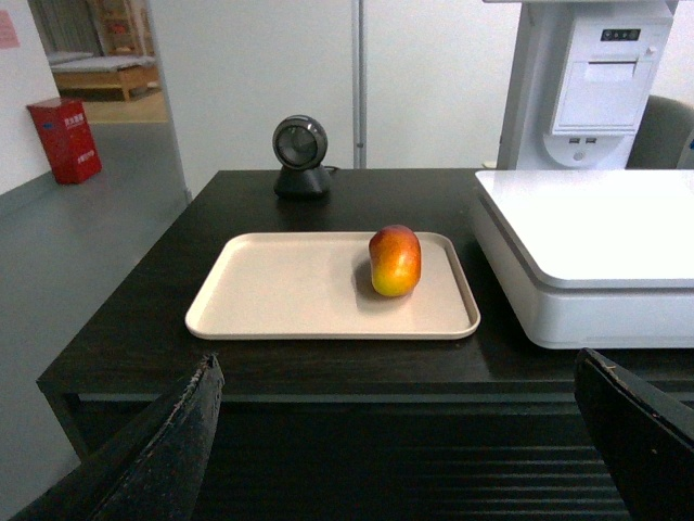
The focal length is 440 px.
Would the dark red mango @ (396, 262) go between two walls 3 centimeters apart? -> No
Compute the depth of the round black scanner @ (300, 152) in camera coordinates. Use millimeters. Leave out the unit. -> 732
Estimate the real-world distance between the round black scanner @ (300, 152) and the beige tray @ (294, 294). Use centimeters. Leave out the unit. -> 32.4
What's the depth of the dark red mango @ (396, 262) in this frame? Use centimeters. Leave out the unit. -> 47.2
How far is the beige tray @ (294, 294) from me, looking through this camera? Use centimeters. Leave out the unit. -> 50.2
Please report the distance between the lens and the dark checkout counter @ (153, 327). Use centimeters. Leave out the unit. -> 45.4
